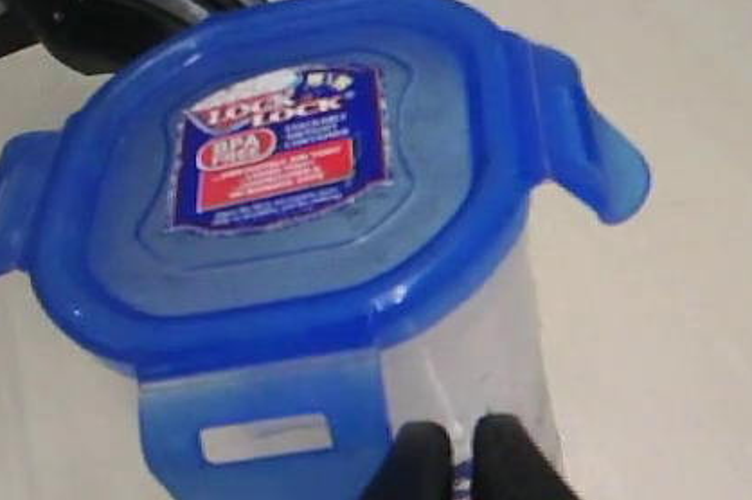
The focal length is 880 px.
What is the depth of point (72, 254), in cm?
13.7
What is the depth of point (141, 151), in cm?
15.0
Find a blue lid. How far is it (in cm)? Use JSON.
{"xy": [295, 182], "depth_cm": 13.5}
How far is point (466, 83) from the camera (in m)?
0.140
